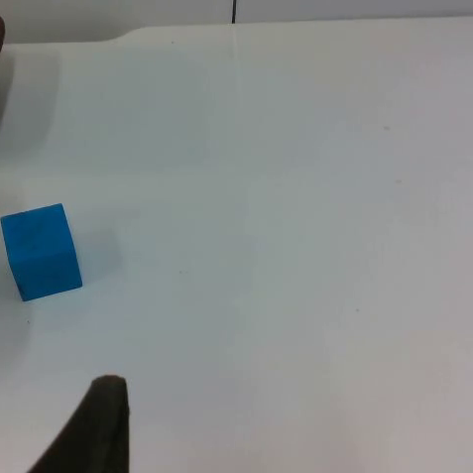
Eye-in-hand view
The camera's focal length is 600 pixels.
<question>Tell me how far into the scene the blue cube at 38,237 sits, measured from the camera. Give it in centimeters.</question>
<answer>45.1 centimeters, roughly.</answer>
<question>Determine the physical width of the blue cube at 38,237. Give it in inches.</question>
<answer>Probably around 1.9 inches.</answer>
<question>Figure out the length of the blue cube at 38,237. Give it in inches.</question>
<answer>My estimate is 2.6 inches.</answer>
